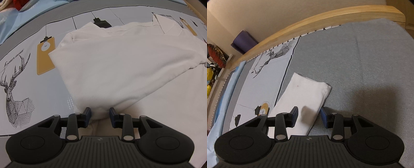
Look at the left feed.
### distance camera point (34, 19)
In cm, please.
28.7 centimeters

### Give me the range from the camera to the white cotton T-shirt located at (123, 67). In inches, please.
6.3 inches

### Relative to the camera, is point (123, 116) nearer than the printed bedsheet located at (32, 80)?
Yes

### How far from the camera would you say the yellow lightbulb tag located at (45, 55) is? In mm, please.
213 millimeters

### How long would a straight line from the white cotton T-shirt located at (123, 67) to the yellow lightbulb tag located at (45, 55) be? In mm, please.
196 millimeters

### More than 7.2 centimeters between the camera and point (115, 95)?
Yes

